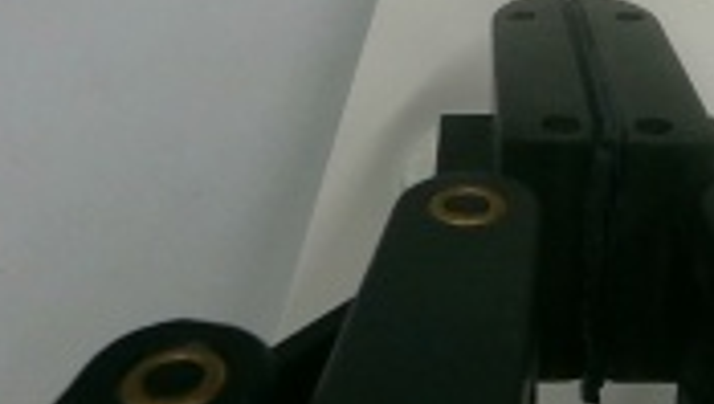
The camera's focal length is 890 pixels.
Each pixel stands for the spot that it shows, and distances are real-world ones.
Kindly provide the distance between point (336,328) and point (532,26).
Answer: 4.3 cm.
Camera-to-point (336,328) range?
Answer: 7.6 cm.
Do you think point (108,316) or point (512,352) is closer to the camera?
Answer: Point (512,352).
